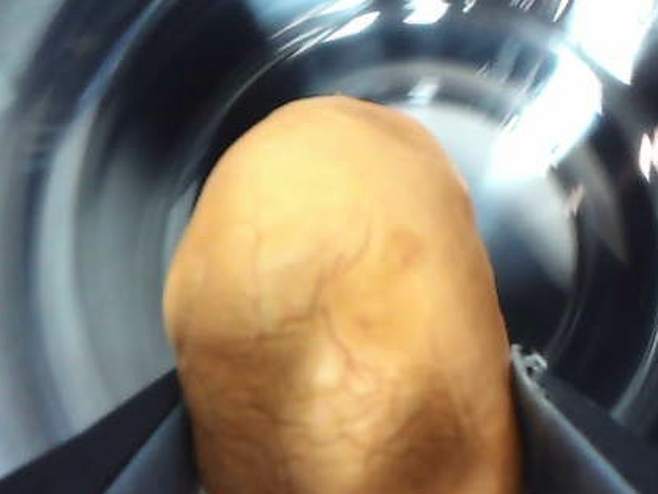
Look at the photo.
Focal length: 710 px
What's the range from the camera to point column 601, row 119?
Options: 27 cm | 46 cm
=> 27 cm
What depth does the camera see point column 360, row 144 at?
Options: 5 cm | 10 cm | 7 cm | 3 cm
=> 10 cm
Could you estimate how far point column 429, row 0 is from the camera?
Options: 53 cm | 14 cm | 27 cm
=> 27 cm
